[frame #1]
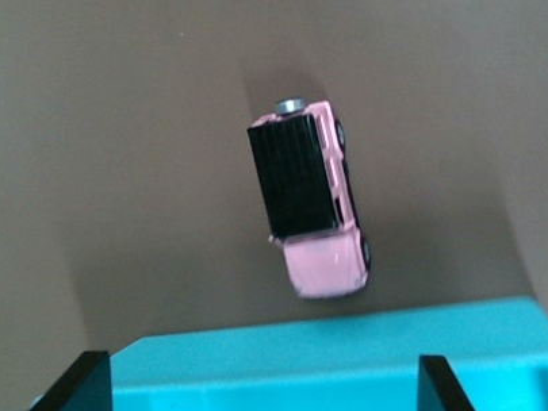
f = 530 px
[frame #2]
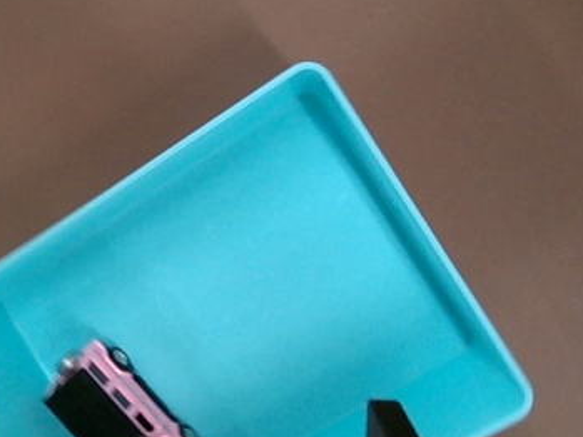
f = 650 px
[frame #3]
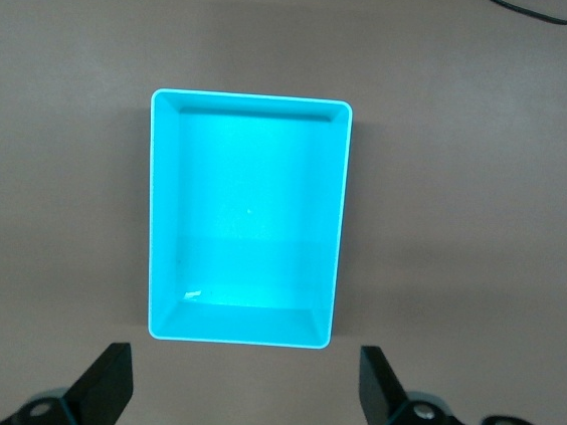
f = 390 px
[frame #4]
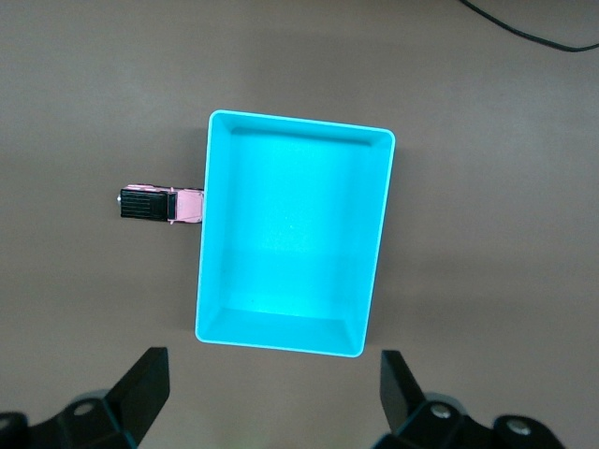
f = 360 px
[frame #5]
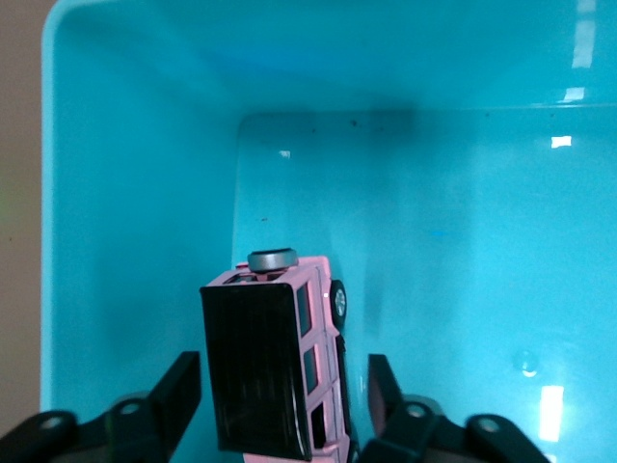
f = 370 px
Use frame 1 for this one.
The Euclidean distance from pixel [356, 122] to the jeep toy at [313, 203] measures 6.8 centimeters.
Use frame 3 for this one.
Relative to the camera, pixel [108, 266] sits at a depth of 59.1 centimeters.
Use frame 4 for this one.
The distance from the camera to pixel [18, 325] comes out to 61.1 centimeters.
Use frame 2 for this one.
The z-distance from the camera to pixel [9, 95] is 47.2 centimeters.
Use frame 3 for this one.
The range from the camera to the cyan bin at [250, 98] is 46.3 centimeters.
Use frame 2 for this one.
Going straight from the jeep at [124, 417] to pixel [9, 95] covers 25.5 centimeters.
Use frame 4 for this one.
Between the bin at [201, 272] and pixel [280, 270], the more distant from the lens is pixel [280, 270].
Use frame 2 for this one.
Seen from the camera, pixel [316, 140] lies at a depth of 46.4 centimeters.
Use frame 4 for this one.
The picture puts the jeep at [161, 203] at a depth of 53.6 centimeters.
